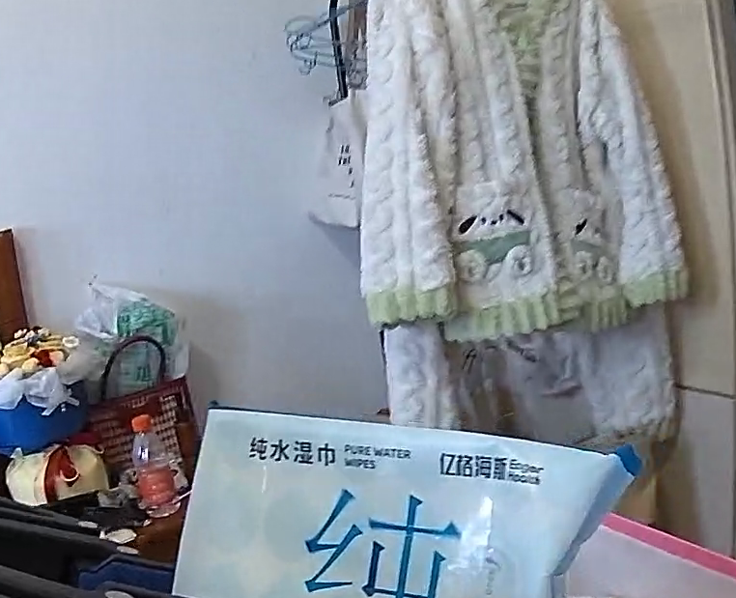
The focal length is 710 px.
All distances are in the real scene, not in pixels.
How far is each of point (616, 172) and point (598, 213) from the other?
0.081 m

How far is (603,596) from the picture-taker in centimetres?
42.5

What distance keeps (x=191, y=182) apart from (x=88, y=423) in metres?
0.544

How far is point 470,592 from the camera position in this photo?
0.145 meters

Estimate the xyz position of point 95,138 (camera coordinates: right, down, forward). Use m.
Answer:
(-0.565, -0.349, 1.395)

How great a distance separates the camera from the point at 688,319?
1269 millimetres

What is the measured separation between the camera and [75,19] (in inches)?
53.35

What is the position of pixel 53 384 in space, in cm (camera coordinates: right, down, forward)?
(-54.6, 12.0, 115.7)

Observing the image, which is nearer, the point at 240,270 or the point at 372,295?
the point at 372,295

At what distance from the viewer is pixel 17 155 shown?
1319mm

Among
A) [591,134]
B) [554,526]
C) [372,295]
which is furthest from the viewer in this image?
[591,134]

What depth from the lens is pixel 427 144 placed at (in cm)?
103.4

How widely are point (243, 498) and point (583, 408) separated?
1.399 metres

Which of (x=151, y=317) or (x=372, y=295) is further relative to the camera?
(x=151, y=317)

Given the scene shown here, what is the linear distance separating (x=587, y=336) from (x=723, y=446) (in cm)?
34.4

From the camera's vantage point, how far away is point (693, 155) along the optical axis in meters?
1.200

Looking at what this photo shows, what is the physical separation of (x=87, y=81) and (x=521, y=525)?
58.05 inches

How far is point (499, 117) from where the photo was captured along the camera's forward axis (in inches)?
42.16

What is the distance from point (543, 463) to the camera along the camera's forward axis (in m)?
0.149

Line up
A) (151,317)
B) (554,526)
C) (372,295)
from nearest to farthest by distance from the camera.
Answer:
(554,526), (372,295), (151,317)

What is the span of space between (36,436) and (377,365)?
0.842 metres

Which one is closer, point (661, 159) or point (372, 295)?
point (372, 295)

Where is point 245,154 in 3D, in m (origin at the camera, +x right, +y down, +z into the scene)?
(-0.271, -0.323, 1.554)
